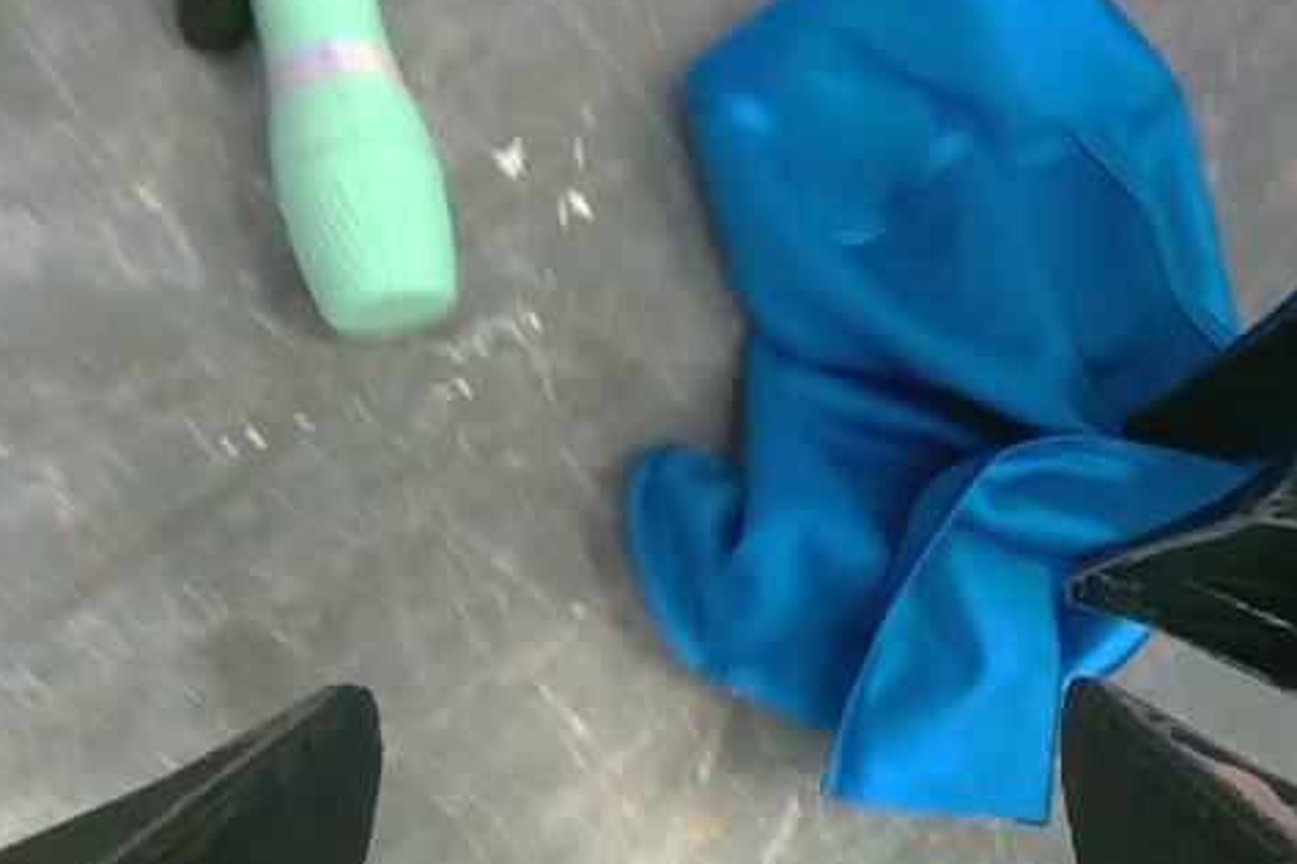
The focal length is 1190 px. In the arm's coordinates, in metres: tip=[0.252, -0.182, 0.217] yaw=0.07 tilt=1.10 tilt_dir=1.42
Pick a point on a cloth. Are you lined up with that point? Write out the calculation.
Cloth: pixel (939, 122)
Going straight down, the gripper lands at: (433, 738)
Gap right in the image: about 0.143 m
Gap up in the image: about 0.194 m
Image right, in the arm's axes = (cos(yaw), sin(yaw)) = (cos(0.07), sin(0.07)) = (0.998, 0.070)
Image up, in the arm's axes = (-sin(yaw), cos(yaw)) = (-0.070, 0.998)
Move = gap right * image right + gap up * image up = 0.143 * (0.998, 0.070) + 0.194 * (-0.070, 0.998) = (0.129, 0.204) m
Target = tip + move = (0.252, -0.182) + (0.129, 0.204) = (0.381, 0.022) m
Distance to move = sqrt(0.129^2 + 0.204^2) = 0.241 m
Lined up (within 0.02 m)? 0.241 >= 0.02, so no
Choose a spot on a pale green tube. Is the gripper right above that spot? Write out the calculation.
Pale green tube: pixel (357, 171)
Going straight down, the gripper lands at: (433, 738)
Gap right in the image: about -0.033 m
Gap up in the image: about 0.145 m
Image right, in the arm's axes = (cos(yaw), sin(yaw)) = (cos(0.07), sin(0.07)) = (0.998, 0.070)
Image up, in the arm's axes = (-sin(yaw), cos(yaw)) = (-0.070, 0.998)
Move = gap right * image right + gap up * image up = -0.033 * (0.998, 0.070) + 0.145 * (-0.070, 0.998) = (-0.043, 0.142) m
Target = tip + move = (0.252, -0.182) + (-0.043, 0.142) = (0.209, -0.040) m
Distance to move = sqrt((-0.043)^2 + 0.142^2) = 0.148 m
Lined up (within 0.02 m)? 0.148 >= 0.02, so no
